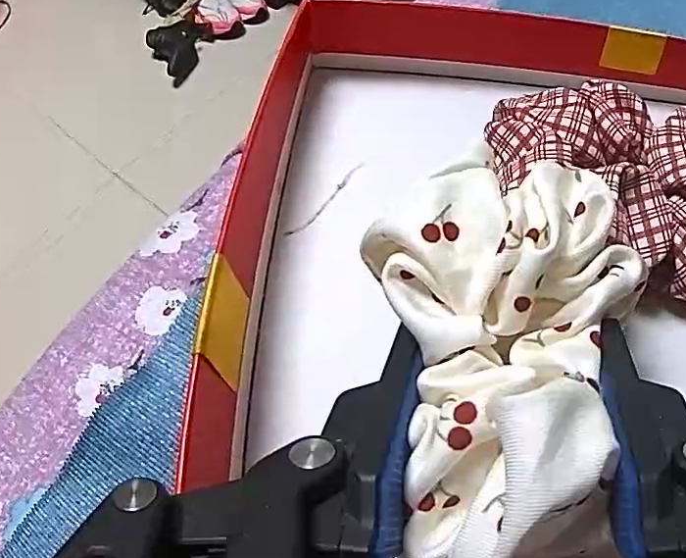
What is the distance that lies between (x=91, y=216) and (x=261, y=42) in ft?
2.200

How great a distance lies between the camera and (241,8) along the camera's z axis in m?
1.561

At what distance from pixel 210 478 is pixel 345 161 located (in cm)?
11.1

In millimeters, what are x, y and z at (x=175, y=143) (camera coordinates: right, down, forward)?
(-402, -296, 1356)

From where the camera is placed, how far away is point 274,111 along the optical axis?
179mm

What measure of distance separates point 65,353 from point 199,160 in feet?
3.998

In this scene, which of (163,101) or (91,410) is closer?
(91,410)

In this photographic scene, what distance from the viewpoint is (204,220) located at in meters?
0.189

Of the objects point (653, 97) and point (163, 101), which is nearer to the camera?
point (653, 97)

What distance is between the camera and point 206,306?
0.129 metres

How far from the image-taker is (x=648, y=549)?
0.061 metres

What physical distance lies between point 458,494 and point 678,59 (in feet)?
0.631

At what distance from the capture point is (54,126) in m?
1.422

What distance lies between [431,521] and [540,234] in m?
0.053

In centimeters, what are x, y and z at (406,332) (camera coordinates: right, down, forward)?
(1.1, 1.0, 11.0)

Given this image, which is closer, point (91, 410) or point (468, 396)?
point (468, 396)

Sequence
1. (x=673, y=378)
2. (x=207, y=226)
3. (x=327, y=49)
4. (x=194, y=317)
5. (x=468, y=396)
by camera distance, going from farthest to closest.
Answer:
(x=327, y=49)
(x=207, y=226)
(x=194, y=317)
(x=673, y=378)
(x=468, y=396)

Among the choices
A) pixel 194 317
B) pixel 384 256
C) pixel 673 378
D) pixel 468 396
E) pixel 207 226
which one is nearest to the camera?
pixel 468 396

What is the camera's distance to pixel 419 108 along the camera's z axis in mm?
205

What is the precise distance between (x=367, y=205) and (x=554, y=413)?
115 millimetres

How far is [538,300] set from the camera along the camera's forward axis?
0.103 metres

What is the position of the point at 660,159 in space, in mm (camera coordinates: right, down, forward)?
(86, -32, 146)

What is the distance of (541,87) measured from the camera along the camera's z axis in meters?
0.208
